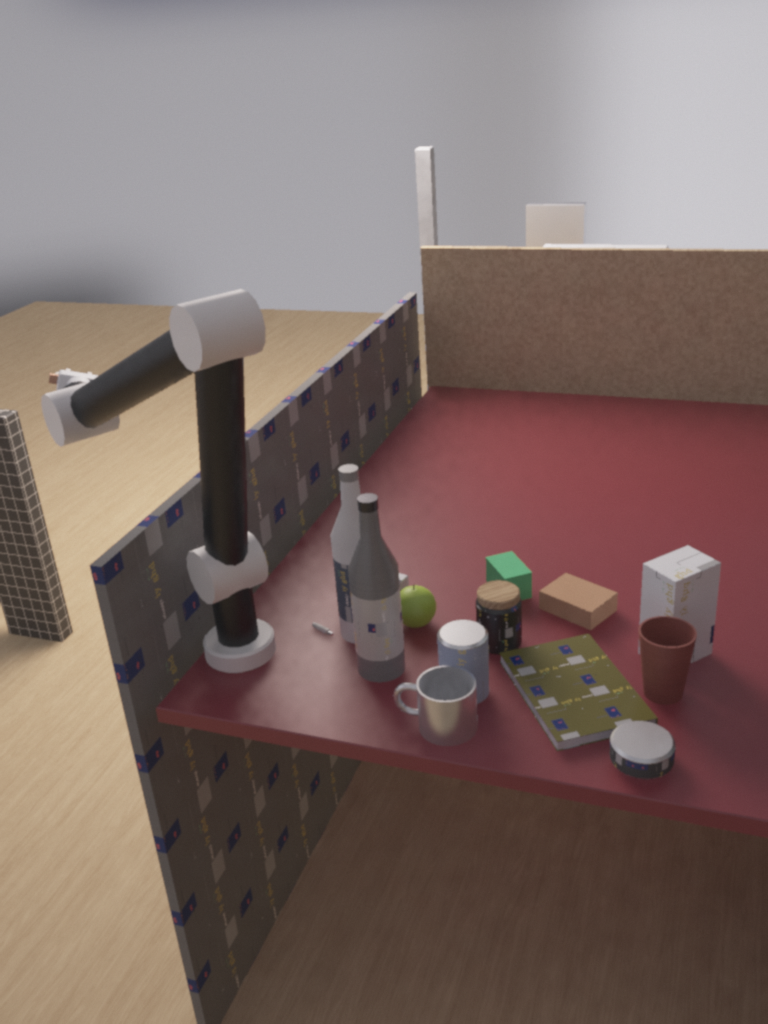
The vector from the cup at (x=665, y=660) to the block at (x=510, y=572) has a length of 0.37 m.
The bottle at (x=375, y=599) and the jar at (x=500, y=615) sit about 0.21 m from each other.
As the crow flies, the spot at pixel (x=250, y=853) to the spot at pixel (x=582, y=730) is 0.89 m.
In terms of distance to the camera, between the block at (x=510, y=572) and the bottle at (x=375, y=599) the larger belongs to the block.
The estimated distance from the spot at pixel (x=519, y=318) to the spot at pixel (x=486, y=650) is 1.31 m.
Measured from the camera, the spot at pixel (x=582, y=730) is 1.39 m away.
